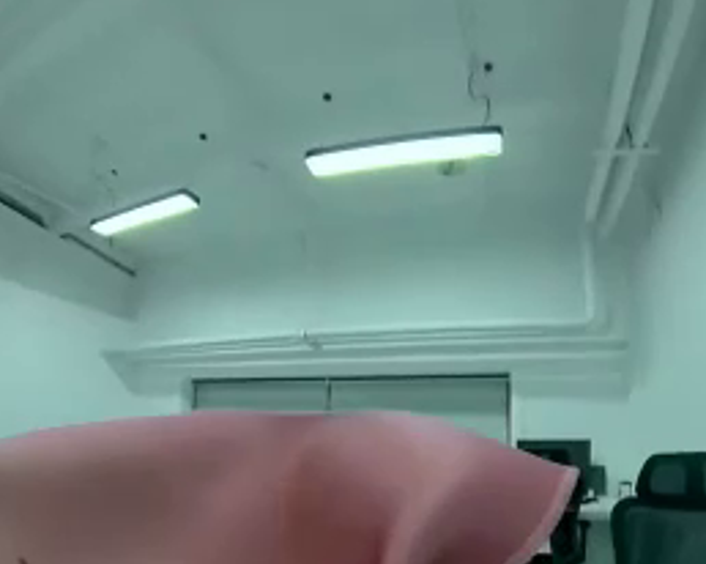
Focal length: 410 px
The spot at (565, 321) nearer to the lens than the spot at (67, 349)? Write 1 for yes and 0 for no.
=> 1
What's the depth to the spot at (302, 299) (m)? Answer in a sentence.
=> The picture puts the spot at (302, 299) at a depth of 4.00 m.
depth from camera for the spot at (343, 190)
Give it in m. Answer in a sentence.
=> Relative to the camera, the spot at (343, 190) sits at a depth of 3.70 m.
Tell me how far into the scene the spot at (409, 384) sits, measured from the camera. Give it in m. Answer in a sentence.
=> The z-distance from the camera to the spot at (409, 384) is 3.63 m.
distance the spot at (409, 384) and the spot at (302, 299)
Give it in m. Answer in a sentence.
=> The vector from the spot at (409, 384) to the spot at (302, 299) has a length of 1.30 m.
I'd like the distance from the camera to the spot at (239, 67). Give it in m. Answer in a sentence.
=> The z-distance from the camera to the spot at (239, 67) is 2.65 m.
